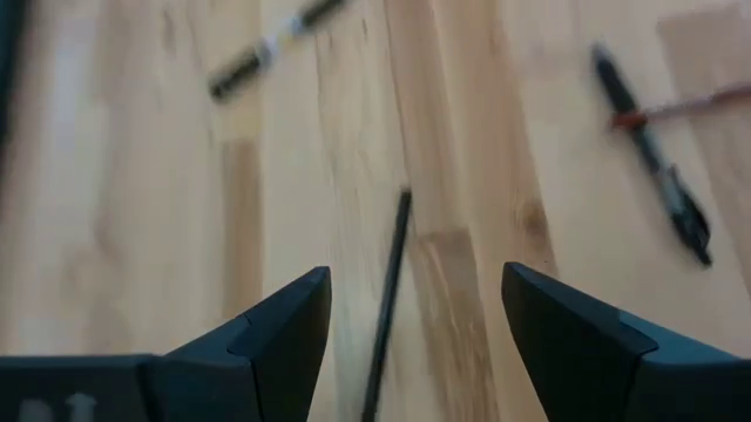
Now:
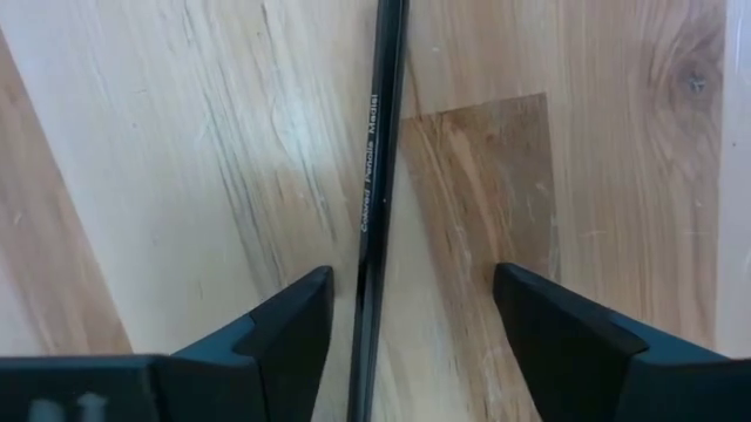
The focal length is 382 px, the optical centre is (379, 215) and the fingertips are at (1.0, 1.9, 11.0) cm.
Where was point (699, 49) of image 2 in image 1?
[534, 213]
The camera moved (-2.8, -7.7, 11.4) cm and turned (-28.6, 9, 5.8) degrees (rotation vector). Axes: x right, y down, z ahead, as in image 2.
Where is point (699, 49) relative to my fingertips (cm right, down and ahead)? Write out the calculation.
In image 1: (534, 213)
Lens distortion: small
Without the rotation = (534, 213) rotated by (28.6, -9, -5.8) degrees = (473, -5)
Shift in x = 473 - 699 = -226 px
Pixels from centre = 473 - 379 = 94 px
Depth = (focal length * move right - pixels from centre * move ahead) / shift = (382 * (-2.8) - 94 * 11.4) / (-226) = (-1069.6 - 1071.6) / (-226) = -2141.2 / (-226) = 9.5 cm
Right of the camera ≈ 8.1 cm
Down from the camera ≈ -4.2 cm
From the fingertips = (right, down, depth) - fingertips = (8.1, -4.2, 9.5) - (1.0, 1.9, 11.0) = (7.1, -6.1, -1.5) cm
If I closed now, would that point be between the fingertips? no
